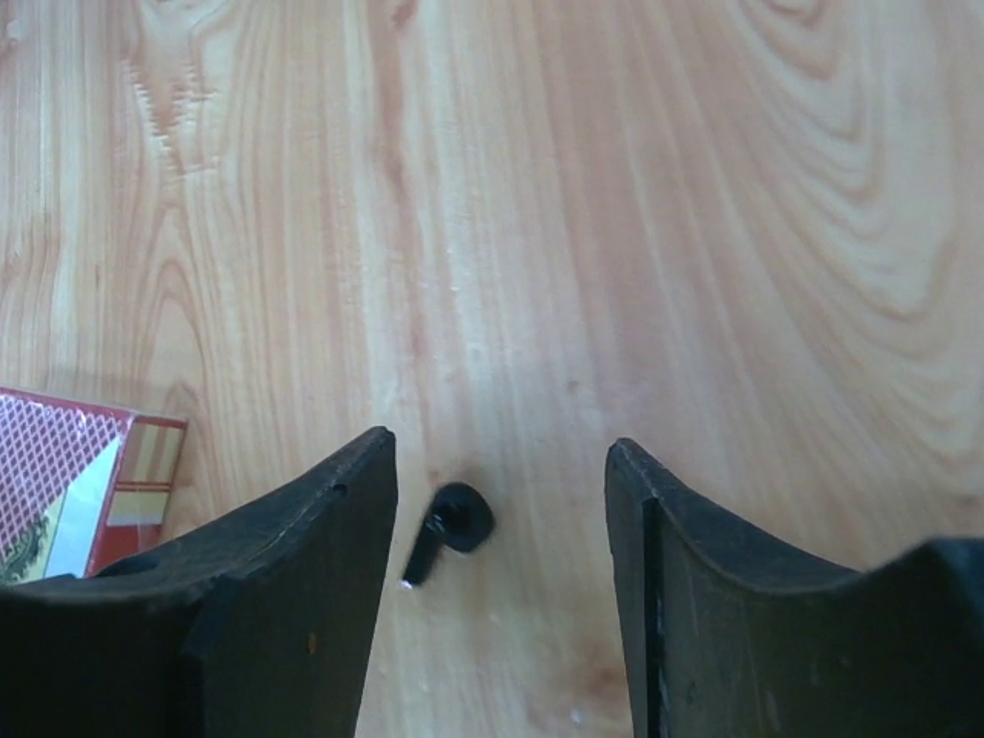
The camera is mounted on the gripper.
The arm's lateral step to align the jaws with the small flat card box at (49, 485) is 5.2 in left.
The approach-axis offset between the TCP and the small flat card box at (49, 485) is 0.5 in.
